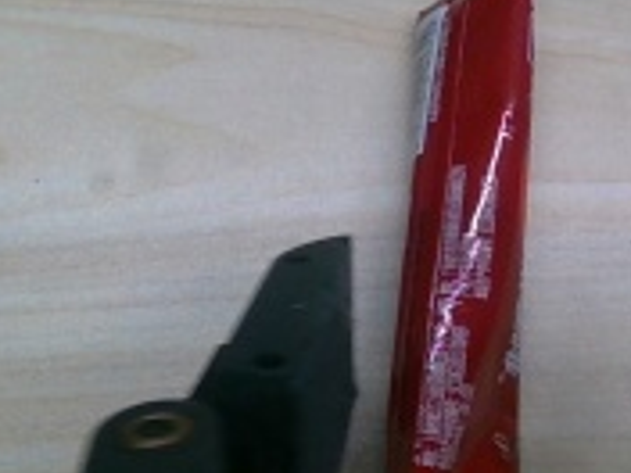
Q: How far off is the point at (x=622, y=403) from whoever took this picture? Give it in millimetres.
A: 116 mm
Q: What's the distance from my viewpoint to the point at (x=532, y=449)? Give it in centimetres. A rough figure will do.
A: 11 cm
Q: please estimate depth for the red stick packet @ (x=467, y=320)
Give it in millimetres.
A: 108 mm
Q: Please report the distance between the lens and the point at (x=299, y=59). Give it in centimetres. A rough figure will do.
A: 15 cm
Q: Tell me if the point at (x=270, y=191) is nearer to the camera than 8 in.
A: yes
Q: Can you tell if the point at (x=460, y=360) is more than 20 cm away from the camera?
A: no
